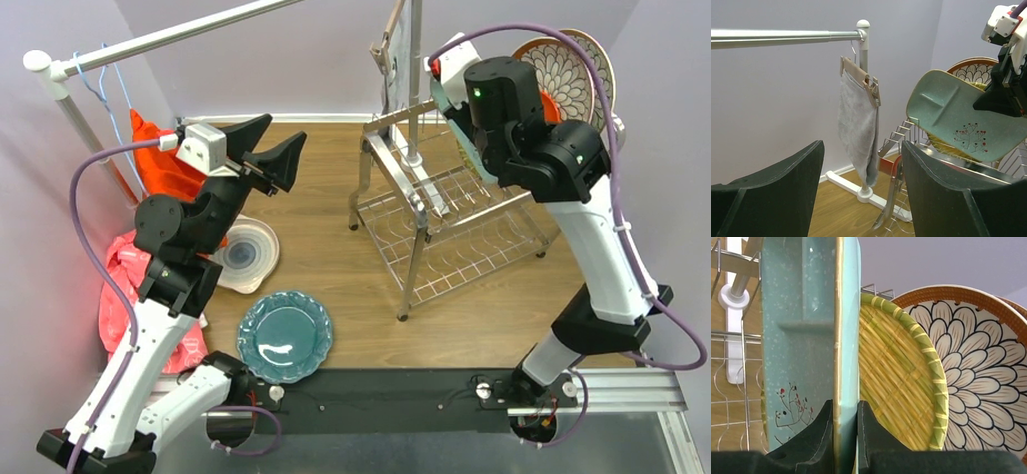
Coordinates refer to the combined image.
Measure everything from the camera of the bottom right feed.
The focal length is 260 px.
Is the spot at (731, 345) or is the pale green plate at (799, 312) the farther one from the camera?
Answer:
the spot at (731, 345)
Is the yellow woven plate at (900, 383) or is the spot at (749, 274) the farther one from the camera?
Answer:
the spot at (749, 274)
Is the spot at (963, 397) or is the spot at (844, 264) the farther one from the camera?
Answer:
the spot at (963, 397)
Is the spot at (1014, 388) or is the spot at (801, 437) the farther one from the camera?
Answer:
the spot at (1014, 388)
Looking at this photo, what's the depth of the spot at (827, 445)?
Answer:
81 millimeters
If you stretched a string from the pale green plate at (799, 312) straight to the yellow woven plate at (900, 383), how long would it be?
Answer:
90 millimeters
